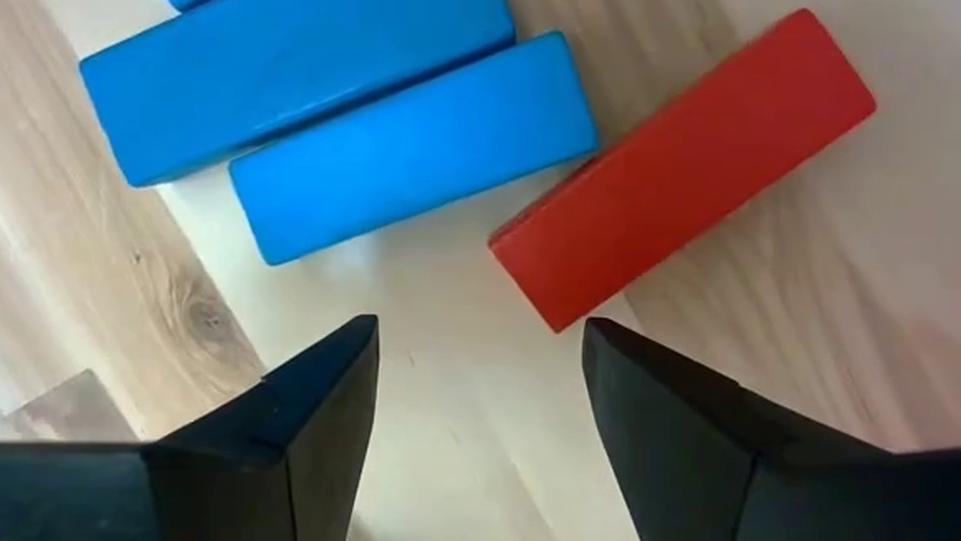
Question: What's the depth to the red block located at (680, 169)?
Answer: Around 10.3cm.

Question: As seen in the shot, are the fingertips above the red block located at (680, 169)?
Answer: No.

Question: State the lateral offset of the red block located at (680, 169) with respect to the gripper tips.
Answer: That's 3.7cm to the right.

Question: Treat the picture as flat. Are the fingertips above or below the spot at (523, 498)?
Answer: In the picture, the fingertips are above the spot at (523, 498).

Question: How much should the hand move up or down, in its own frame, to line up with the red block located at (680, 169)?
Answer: The red block located at (680, 169) is 3.4cm up.

